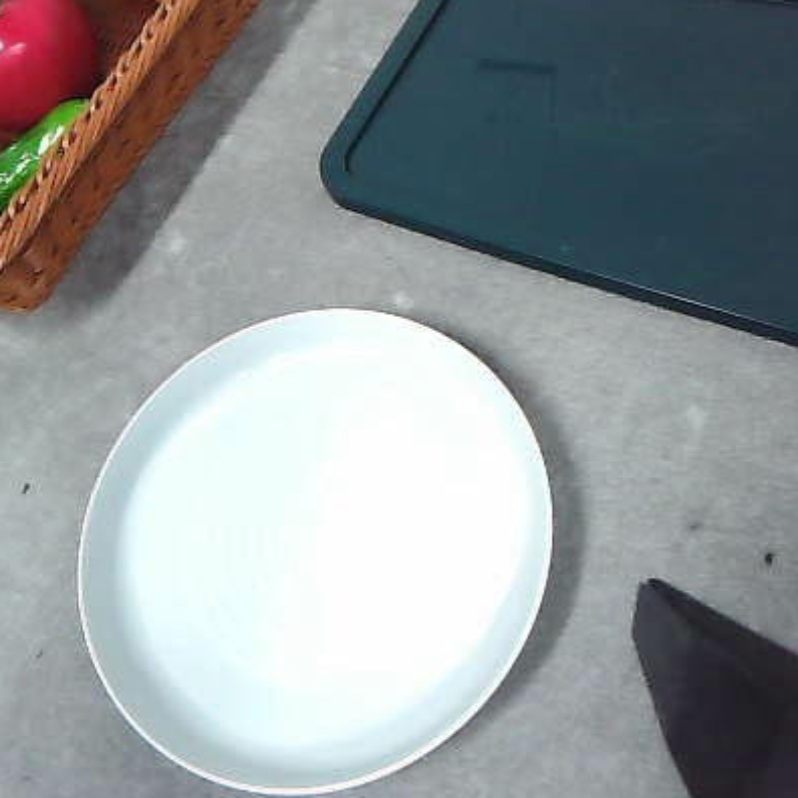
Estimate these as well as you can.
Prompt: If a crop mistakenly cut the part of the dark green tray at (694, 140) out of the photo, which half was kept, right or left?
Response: Left

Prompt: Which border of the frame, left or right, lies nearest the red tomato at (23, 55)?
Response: Left

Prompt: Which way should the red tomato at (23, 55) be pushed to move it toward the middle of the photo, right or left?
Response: Right

